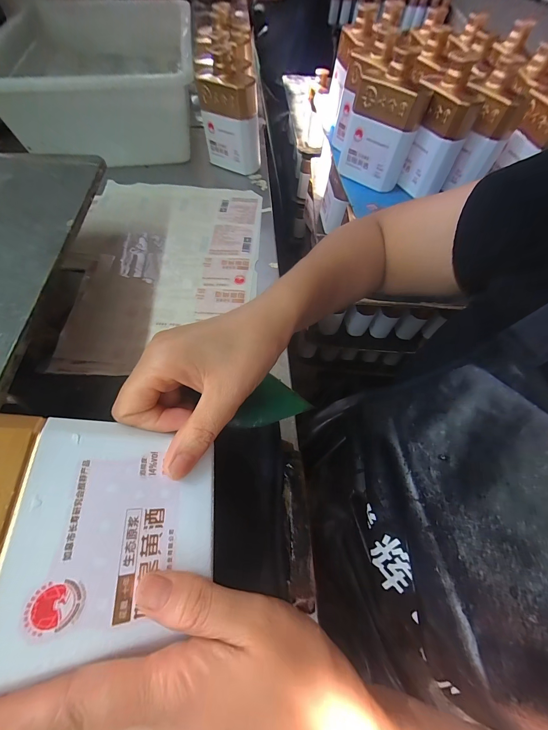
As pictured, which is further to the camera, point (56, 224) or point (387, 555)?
point (56, 224)

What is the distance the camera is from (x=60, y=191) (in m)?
0.342

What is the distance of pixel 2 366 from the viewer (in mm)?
228

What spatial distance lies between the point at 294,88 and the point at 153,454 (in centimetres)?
185.5

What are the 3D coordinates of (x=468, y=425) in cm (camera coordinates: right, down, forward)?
(13.3, 4.1, 19.4)

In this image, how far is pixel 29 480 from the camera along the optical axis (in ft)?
0.428

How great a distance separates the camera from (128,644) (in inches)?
4.95

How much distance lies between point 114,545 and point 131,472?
3.4cm

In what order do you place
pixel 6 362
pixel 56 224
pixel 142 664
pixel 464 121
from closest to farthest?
pixel 142 664, pixel 6 362, pixel 56 224, pixel 464 121

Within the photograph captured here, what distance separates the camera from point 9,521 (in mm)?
122

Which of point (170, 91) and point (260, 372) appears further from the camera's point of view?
point (170, 91)

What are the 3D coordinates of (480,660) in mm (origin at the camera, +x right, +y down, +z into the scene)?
(114, 163, 157)

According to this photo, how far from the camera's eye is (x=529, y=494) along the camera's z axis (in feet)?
0.518

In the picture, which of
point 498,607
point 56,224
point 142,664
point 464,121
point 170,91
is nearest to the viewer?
point 142,664

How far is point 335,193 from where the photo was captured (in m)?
0.672

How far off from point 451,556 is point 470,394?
0.105 metres

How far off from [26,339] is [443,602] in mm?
371

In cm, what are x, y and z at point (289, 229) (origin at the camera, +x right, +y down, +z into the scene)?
(7.4, -64.3, 134.5)

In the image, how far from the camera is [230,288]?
1.424ft

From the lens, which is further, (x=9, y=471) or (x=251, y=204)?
(x=251, y=204)

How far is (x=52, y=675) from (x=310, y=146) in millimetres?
1308

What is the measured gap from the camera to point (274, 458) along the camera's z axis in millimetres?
236

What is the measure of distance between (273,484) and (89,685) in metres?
0.139
